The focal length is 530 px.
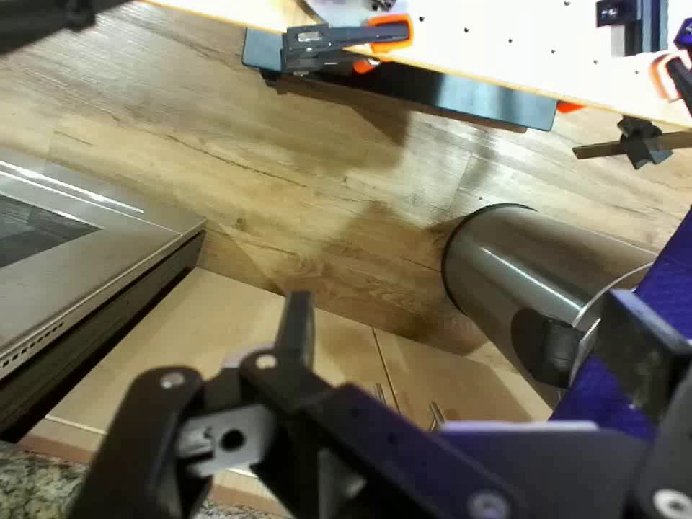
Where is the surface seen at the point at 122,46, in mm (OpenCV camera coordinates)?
(-491, -468, 1178)

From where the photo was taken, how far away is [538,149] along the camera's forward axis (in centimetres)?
128.0

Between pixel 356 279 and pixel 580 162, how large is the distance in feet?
2.05

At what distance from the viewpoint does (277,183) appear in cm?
125.4

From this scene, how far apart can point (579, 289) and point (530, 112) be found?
1.937 feet

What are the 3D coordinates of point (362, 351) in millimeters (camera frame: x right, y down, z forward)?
(33, 180, 1031)

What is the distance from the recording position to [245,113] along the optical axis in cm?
121.9

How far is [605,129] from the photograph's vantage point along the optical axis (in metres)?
1.28

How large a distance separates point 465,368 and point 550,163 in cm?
55.0

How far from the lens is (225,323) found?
35.81 inches

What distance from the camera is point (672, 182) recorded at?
1.33m

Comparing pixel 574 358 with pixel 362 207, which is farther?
pixel 362 207

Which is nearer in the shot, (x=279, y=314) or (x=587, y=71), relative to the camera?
(x=587, y=71)

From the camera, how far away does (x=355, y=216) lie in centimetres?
128.2

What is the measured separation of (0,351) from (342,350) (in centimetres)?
63.8

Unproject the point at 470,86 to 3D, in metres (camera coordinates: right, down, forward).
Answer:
(0.273, -0.381, 1.156)

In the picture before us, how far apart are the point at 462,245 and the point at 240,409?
1.12 metres

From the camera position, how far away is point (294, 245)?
4.213 ft

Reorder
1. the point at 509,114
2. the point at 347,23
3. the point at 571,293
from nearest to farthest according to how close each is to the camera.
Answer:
the point at 347,23, the point at 571,293, the point at 509,114

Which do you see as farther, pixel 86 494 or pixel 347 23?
pixel 347 23

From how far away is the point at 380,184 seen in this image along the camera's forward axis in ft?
4.17

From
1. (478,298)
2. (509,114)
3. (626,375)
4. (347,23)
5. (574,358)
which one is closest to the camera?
(626,375)

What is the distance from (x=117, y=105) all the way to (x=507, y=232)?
0.90 metres
